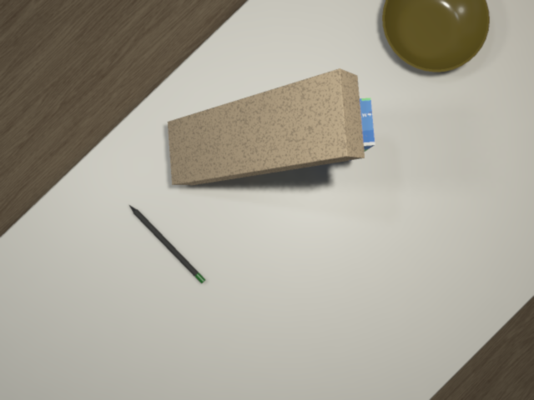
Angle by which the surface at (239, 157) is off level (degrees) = 39
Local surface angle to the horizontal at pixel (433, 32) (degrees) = 0
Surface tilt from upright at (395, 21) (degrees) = 52
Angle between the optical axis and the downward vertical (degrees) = 2
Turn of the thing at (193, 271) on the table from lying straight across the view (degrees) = 46
